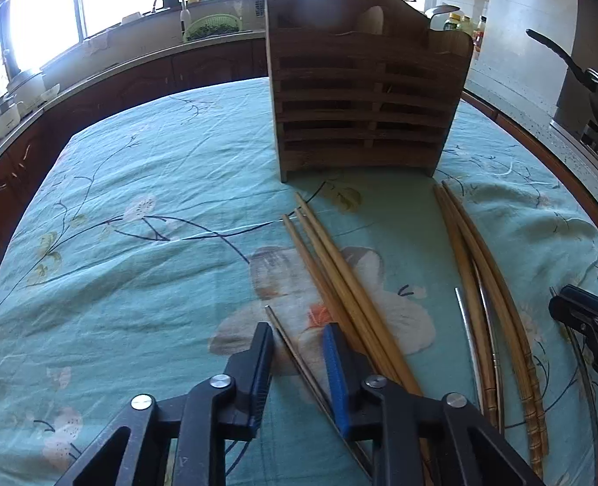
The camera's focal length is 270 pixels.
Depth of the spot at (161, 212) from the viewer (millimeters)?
180
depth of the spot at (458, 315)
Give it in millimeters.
128
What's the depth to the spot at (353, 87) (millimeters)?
151
